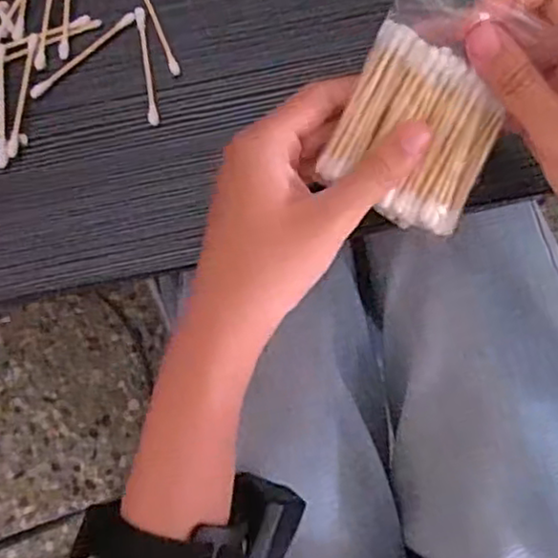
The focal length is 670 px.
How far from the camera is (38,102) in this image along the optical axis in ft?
1.174

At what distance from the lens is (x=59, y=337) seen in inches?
33.33

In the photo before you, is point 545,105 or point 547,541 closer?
point 545,105

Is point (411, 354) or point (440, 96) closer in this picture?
point (440, 96)

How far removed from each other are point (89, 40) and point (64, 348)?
1.811 ft

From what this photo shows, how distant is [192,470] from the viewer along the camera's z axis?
26.5cm

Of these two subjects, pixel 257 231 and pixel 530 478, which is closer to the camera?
pixel 257 231

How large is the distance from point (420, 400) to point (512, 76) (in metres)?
0.185

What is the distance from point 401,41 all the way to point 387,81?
0.017m

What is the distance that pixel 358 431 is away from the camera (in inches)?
14.68

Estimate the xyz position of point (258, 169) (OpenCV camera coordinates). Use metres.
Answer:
(-0.008, -0.044, 0.270)

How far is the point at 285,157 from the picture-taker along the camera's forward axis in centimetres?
27.3

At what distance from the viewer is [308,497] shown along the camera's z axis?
0.359 metres

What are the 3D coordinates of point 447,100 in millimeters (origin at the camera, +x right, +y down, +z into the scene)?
(71, -75, 277)

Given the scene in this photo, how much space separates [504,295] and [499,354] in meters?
0.031

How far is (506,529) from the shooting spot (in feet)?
1.130

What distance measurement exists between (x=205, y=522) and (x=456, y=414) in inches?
6.04

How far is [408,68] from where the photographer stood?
0.899 feet

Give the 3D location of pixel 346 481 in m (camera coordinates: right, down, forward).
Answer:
(0.037, 0.109, 0.370)

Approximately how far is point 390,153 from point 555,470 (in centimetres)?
19.0

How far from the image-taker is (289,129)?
10.82 inches
